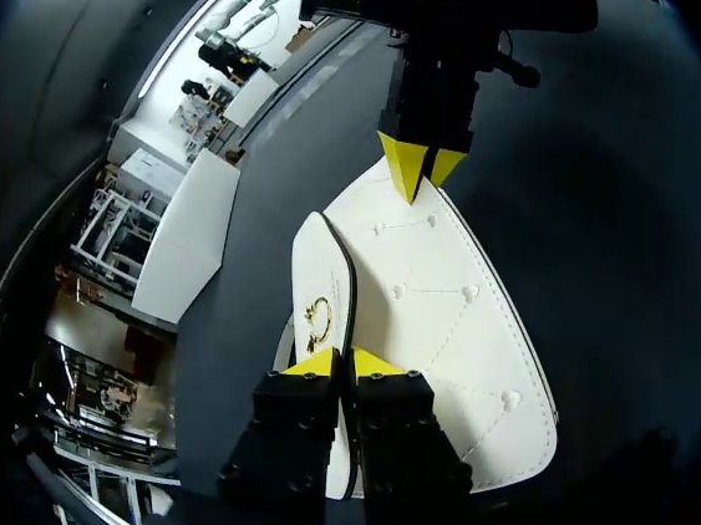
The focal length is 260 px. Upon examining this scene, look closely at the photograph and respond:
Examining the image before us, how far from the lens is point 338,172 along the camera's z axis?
0.331m

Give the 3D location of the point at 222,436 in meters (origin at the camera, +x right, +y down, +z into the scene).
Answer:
(-0.172, 0.239, 0.271)

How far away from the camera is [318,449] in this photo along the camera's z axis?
0.192 feet

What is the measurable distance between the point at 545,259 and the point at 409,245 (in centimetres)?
9.0

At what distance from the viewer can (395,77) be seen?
11.9 cm

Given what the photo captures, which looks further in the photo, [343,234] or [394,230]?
[343,234]

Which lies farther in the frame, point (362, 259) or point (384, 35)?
point (384, 35)

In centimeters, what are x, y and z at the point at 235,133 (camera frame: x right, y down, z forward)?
(-228.2, -258.6, 448.1)

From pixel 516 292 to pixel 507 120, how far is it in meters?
0.158

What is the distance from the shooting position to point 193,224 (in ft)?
1.559

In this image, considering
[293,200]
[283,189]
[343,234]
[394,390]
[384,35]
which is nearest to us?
[394,390]

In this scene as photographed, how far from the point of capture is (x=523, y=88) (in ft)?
0.577

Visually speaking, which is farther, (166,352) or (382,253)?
(166,352)

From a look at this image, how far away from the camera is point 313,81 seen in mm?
684

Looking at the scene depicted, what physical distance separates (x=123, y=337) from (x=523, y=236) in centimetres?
455.9

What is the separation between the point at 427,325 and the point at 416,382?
0.042 m

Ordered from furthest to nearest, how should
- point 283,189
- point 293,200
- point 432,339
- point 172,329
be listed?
point 172,329 > point 283,189 > point 293,200 > point 432,339

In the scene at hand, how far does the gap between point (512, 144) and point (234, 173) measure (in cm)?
74.1

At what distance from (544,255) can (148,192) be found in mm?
4911

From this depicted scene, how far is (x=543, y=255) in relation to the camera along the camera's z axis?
133 millimetres

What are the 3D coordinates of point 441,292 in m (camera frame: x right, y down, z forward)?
(0.043, 0.014, 0.118)

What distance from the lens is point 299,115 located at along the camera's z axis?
58.7 centimetres

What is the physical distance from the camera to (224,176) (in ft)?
2.160
